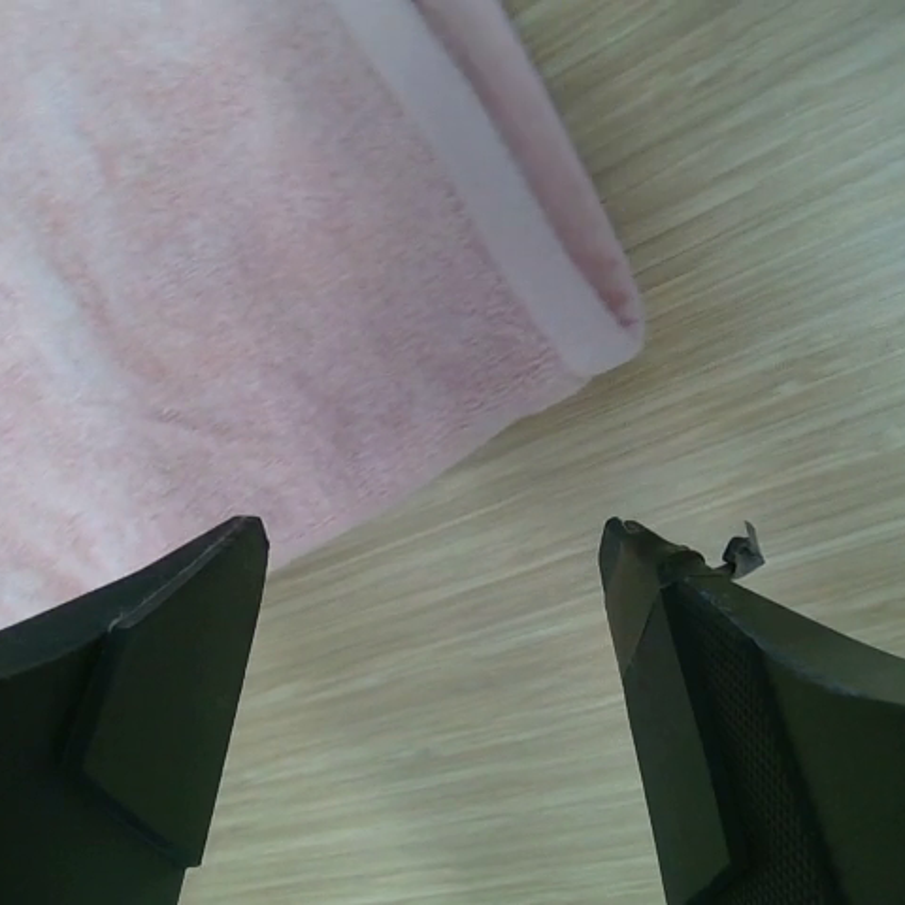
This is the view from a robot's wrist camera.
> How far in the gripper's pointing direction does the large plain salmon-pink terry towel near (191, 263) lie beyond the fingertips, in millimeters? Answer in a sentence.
Depth-wise, along the approach, the large plain salmon-pink terry towel near (191, 263) lies in front of the fingers by 84 mm.
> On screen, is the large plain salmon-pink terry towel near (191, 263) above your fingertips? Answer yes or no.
Yes.
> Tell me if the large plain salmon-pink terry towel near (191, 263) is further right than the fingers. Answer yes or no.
No
